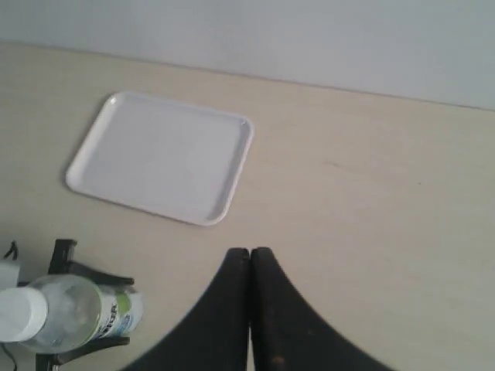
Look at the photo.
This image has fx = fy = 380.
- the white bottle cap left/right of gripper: left
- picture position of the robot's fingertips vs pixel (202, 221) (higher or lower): lower
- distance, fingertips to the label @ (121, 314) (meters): 0.361
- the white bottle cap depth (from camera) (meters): 0.292
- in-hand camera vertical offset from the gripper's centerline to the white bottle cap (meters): 0.124 down
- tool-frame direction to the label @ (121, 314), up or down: down
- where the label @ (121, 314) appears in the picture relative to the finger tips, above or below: below
